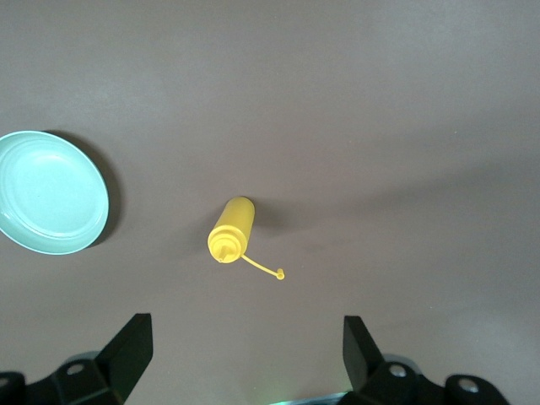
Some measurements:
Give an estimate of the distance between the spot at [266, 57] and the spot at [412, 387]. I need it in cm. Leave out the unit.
45.0
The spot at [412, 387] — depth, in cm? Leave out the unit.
9.7
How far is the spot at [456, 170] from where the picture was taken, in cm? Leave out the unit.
50.2
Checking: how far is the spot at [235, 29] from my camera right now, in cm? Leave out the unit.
45.0
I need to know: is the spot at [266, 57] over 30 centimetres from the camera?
yes
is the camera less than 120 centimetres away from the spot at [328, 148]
yes
